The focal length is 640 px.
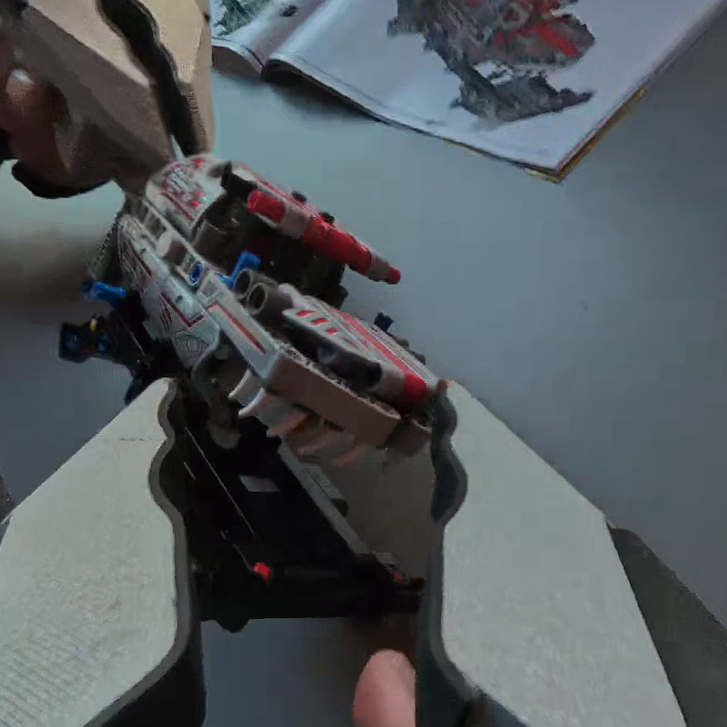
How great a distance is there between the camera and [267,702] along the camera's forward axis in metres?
0.178

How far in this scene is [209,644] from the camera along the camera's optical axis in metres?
0.193

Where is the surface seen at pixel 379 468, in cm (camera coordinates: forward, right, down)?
(21.2, 0.4, 3.7)

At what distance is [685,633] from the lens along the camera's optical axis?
76 mm

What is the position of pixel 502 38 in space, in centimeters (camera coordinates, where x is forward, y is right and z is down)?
(32.0, 6.0, -14.2)

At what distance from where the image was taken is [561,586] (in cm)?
8.2

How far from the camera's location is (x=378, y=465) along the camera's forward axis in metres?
0.214

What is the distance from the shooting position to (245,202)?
168 millimetres

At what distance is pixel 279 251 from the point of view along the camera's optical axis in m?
0.168

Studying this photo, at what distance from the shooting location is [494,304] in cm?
23.7

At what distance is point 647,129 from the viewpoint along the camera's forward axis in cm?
26.1

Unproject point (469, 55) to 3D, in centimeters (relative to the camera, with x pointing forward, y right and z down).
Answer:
(31.9, 4.5, -13.6)
